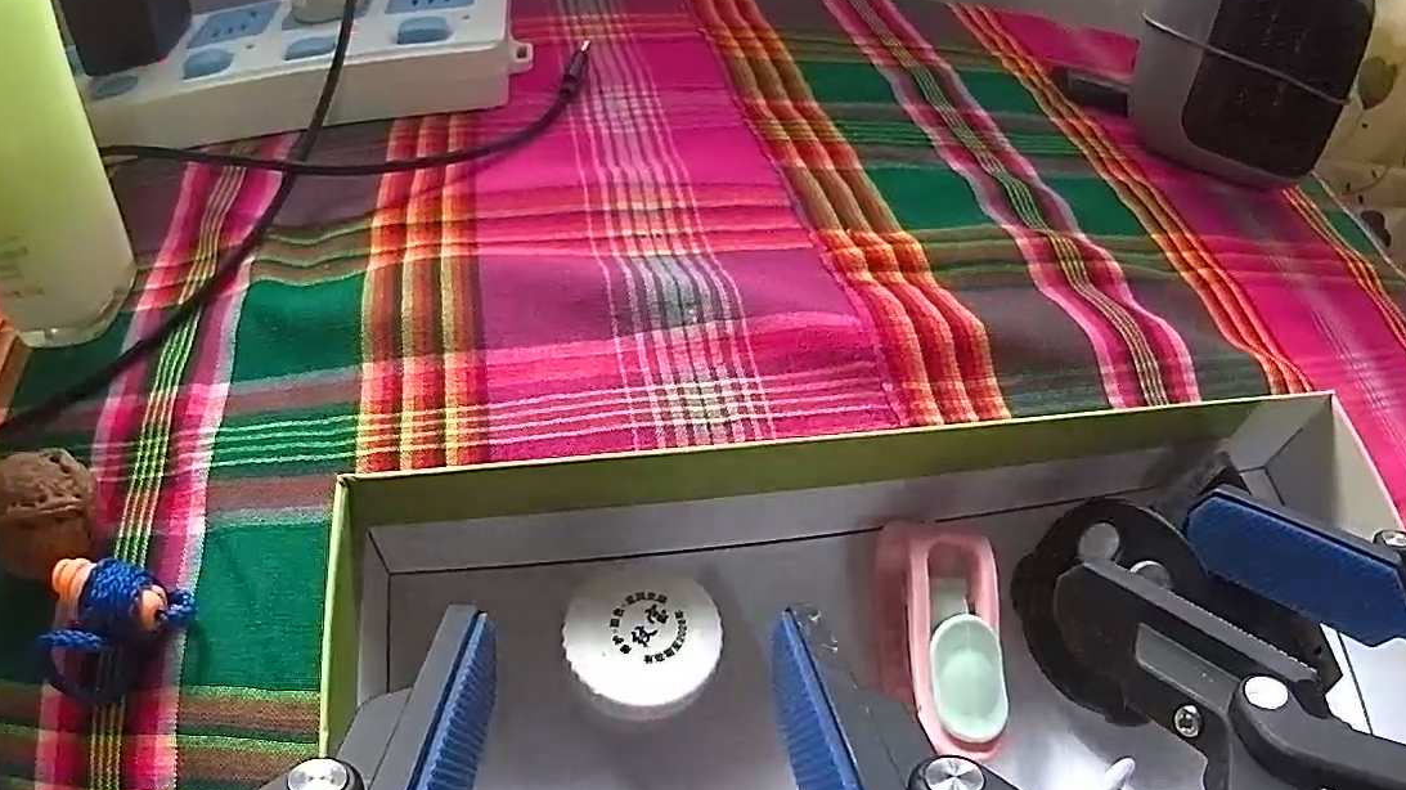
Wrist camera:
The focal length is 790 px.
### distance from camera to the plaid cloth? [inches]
Close to 9.2 inches.

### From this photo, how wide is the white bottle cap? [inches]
1.0 inches

